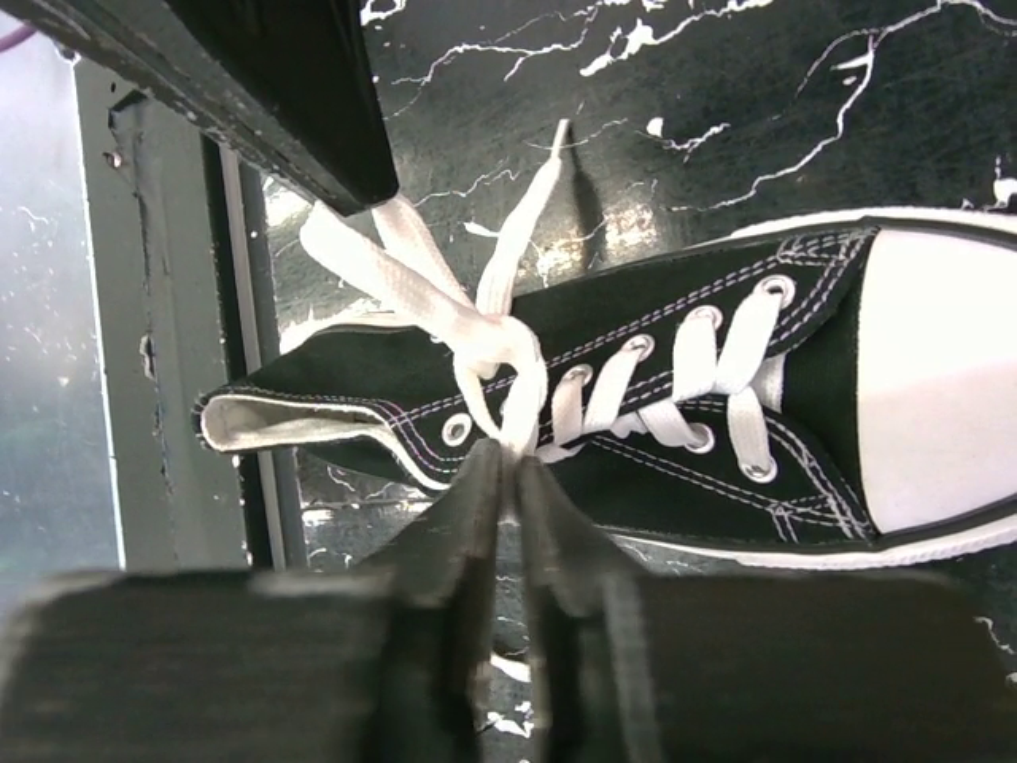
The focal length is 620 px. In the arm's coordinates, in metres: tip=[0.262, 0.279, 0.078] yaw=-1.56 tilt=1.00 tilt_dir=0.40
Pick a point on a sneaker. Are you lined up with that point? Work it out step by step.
Sneaker: pixel (785, 393)
Where the gripper would land if lowered vertically: (507, 469)
Error right in the picture ≈ 0.058 m
Error up in the picture ≈ 0.018 m
Picture right, in the arm's axes = (cos(yaw), sin(yaw)) = (cos(-1.56), sin(-1.56)) = (0.011, -1.000)
Picture up, in the arm's axes = (-sin(yaw), cos(yaw)) = (1.000, 0.011)
Move = error right × picture right + error up × picture up = 0.058 × (0.011, -1.000) + 0.018 × (1.000, 0.011) = (0.019, -0.058) m
Target = tip + move = (0.262, 0.279) + (0.019, -0.058) = (0.281, 0.221) m
Length of the move = √(0.019² + (-0.058)²) = 0.061 m
Lined up (within 0.02 m)? 0.061 ≥ 0.02, so no
